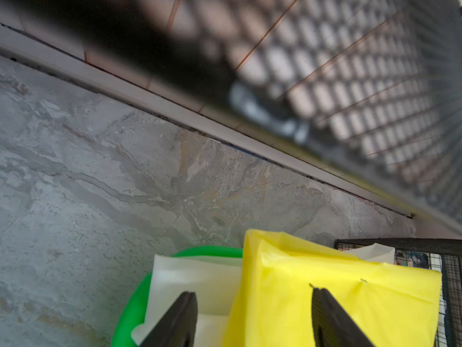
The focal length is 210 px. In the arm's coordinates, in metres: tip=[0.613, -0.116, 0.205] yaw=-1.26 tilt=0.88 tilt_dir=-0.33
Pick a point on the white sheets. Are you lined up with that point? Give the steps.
White sheets: at (193, 277)
Spot straight below the gripper: (198, 267)
Offset right in the picture ≈ -0.004 m
Offset up in the picture ≈ -0.006 m
Picture right, in the arm's axes = (cos(yaw), sin(yaw)) = (cos(-1.26), sin(-1.26)) = (0.306, -0.952)
Picture up, in the arm's axes = (-sin(yaw), cos(yaw)) = (0.952, 0.306)
Move = offset right × picture right + offset up × picture up = -0.004 × (0.306, -0.952) + (-0.006) × (0.952, 0.306) = (-0.007, 0.002) m
Goal = tip + move = (0.613, -0.116) + (-0.007, 0.002) = (0.606, -0.114) m
Length of the move = √((-0.007)² + 0.002²) = 0.007 m
Lined up (within 0.02 m)? 0.007 < 0.02, so yes
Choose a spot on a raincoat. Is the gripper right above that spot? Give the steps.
Raincoat: at (379, 317)
Spot straight below the gripper: (198, 267)
Offset right in the picture ≈ 0.163 m
Offset up in the picture ≈ -0.055 m
Picture right, in the arm's axes = (cos(yaw), sin(yaw)) = (cos(-1.26), sin(-1.26)) = (0.306, -0.952)
Picture up, in the arm's axes = (-sin(yaw), cos(yaw)) = (0.952, 0.306)
Move = offset right × picture right + offset up × picture up = 0.163 × (0.306, -0.952) + (-0.055) × (0.952, 0.306) = (-0.002, -0.172) m
Goal = tip + move = (0.613, -0.116) + (-0.002, -0.172) = (0.611, -0.288) m
Length of the move = √((-0.002)² + (-0.172)²) = 0.172 m
Lined up (within 0.02 m)? 0.172 ≥ 0.02, so no
